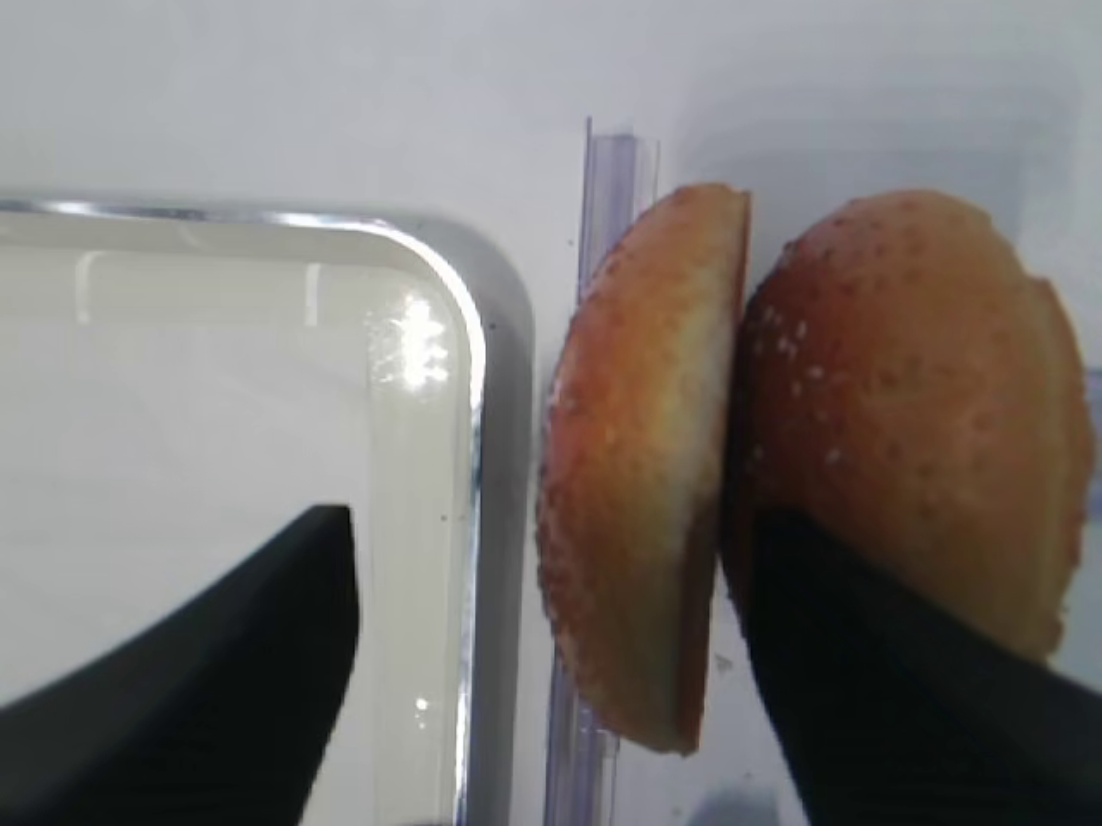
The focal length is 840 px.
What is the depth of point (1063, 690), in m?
0.072
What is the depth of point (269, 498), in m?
0.214
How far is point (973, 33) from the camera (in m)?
0.184
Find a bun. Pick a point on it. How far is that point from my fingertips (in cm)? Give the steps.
Where the fingertips would meet: at (552, 557), depth ≈ 12.2 cm
Bun: at (637, 412), depth ≈ 10.5 cm
Forward = object depth − fingertip depth = 10.5 − 12.2 = -1.7 cm
Right of the fingertips ≈ 1.1 cm
Down from the fingertips ≈ -2.2 cm
Distance = √(forward² + right² + down²) = √((-1.7)² + 1.1² + (-2.2)²) = 3.0 cm
